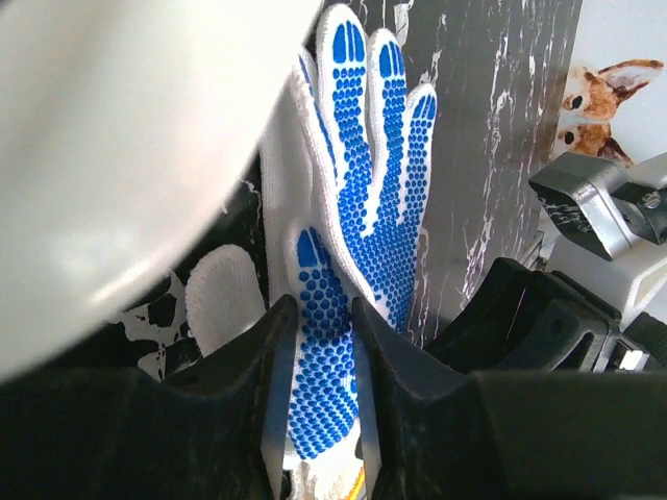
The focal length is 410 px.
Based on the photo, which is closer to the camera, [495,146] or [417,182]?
[417,182]

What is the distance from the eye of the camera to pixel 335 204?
0.139m

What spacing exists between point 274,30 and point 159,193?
0.202 feet

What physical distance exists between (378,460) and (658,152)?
2.096 ft

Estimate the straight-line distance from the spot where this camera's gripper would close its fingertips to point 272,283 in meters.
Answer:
0.020

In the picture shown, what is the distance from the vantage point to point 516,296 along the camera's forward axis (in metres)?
0.213

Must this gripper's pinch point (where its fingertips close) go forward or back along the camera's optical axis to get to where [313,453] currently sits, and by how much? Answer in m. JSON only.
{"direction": "forward", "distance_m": 0.025}

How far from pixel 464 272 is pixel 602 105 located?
1.248ft

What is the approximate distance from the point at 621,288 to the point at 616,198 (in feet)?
0.128

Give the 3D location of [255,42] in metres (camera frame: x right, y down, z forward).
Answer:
(-0.021, -0.063, 0.121)

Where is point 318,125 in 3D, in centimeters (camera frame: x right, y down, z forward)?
(-0.2, -4.1, 12.9)

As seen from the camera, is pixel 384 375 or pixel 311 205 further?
pixel 311 205

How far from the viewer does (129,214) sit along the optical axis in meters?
0.106

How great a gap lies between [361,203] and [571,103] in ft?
1.800

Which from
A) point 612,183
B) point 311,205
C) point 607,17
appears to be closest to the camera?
point 311,205

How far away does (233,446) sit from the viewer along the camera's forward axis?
5.6 centimetres

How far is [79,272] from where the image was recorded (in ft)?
0.325

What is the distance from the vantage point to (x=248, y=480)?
0.071m

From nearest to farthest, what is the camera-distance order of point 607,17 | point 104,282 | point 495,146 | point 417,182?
1. point 104,282
2. point 417,182
3. point 495,146
4. point 607,17

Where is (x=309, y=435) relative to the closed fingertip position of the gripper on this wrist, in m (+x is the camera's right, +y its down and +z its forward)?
(-0.006, 0.057, 0.020)

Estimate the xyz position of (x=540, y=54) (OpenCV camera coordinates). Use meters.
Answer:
(0.201, -0.187, 0.379)

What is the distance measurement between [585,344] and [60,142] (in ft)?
0.618

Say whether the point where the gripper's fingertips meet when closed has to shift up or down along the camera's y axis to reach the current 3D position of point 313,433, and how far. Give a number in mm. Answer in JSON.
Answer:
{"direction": "down", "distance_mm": 57}

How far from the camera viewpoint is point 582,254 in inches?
7.62

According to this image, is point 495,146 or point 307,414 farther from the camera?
point 495,146

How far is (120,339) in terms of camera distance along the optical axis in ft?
0.367

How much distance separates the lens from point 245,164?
0.433 feet
